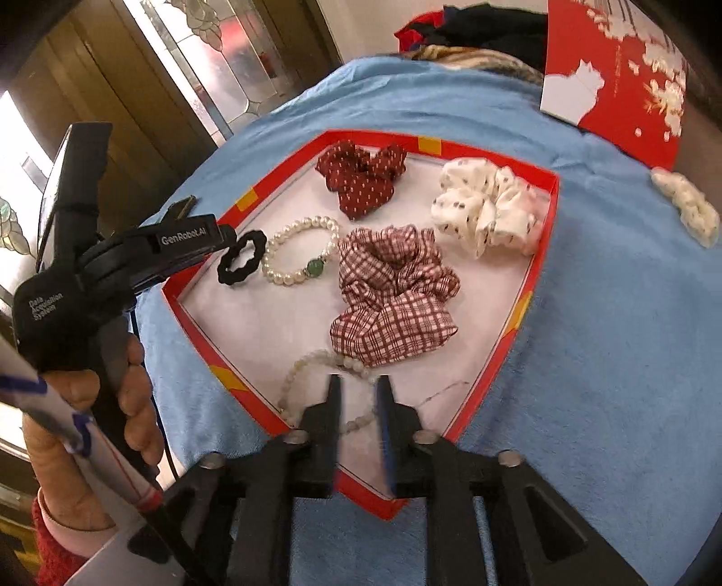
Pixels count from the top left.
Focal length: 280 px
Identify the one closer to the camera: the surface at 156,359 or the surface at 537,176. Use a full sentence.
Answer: Comparing the surface at 156,359 with the surface at 537,176, the nearer to the camera is the surface at 537,176.
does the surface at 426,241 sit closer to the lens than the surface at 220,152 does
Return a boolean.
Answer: true
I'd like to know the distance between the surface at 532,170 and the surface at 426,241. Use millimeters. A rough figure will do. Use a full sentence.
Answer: A straight line from the surface at 532,170 to the surface at 426,241 would be 126 mm long.
